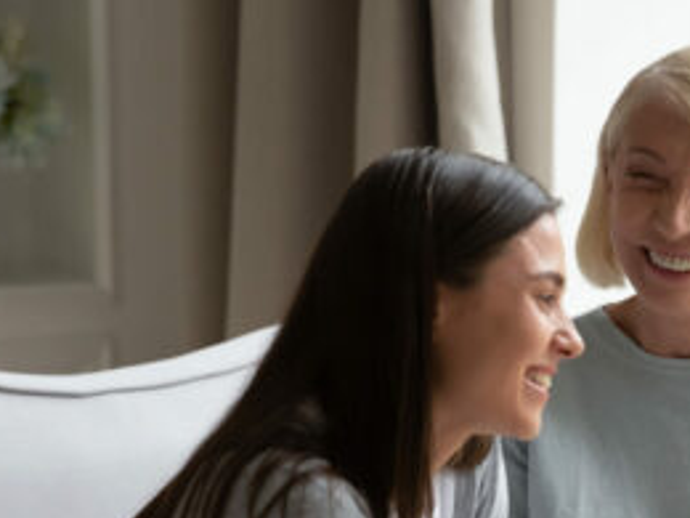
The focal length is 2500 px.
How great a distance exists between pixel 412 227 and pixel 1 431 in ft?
2.44

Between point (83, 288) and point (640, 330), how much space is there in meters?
1.45

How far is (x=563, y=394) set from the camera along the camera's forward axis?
2395 millimetres

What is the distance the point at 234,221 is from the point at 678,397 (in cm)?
112

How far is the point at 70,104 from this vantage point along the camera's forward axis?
385 centimetres

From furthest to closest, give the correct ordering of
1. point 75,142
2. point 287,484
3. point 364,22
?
point 75,142 → point 364,22 → point 287,484

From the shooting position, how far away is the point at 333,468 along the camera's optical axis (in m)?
1.82

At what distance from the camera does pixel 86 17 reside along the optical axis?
3.77 m

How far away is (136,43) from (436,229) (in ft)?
6.06

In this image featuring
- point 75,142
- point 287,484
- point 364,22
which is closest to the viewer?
point 287,484

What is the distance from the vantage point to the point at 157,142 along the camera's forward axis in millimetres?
3597

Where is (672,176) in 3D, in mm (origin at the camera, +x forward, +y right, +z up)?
(2299, 303, 76)

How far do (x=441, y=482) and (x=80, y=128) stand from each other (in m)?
1.87

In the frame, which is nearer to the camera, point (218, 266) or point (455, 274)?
point (455, 274)

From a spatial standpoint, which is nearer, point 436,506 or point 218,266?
point 436,506

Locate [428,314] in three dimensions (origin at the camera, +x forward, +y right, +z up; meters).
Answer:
(1.87, 0.06, -0.04)

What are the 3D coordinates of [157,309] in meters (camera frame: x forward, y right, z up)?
(3.71, -0.27, -0.07)

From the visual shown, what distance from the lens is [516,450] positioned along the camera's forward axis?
2.38m

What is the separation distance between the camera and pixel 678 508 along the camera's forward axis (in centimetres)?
234

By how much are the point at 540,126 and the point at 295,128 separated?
13.2 inches

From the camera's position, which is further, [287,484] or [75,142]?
[75,142]

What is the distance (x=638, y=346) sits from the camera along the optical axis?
2398 mm

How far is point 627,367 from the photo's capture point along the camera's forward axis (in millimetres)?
2383
